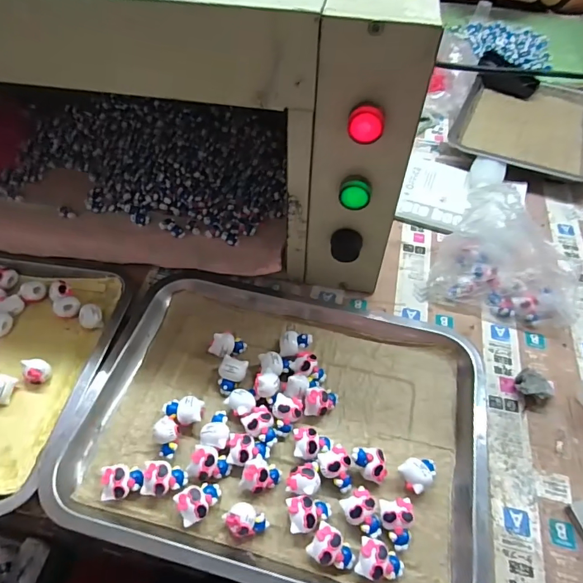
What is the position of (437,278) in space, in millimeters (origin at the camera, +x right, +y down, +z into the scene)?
(162, -15, 492)

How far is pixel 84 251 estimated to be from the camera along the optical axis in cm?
52.2

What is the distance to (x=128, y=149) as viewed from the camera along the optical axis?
2.022ft

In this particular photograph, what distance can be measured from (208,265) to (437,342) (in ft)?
0.872

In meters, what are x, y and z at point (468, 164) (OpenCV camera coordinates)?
(0.250, -0.180, 0.627)

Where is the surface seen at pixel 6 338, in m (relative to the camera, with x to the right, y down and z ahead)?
(-0.292, 0.048, 0.455)

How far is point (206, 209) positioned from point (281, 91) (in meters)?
0.239

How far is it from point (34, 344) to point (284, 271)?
0.888 ft

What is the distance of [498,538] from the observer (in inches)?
13.90

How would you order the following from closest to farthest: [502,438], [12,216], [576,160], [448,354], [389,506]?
[389,506]
[502,438]
[448,354]
[12,216]
[576,160]

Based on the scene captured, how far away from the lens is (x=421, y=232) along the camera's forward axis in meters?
0.571

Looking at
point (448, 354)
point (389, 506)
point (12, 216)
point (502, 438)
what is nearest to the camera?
point (389, 506)

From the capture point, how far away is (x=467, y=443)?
385 mm

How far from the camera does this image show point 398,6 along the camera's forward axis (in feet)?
1.015

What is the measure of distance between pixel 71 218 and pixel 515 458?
1.810 feet

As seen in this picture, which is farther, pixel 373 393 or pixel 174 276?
pixel 174 276

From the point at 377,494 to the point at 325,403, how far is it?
0.282ft

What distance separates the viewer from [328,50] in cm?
31.3

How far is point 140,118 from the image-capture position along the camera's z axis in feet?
2.063

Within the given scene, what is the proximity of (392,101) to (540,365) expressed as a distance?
304 millimetres

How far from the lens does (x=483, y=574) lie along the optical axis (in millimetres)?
325

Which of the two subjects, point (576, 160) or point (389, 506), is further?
point (576, 160)

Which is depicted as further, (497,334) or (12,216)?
(12,216)
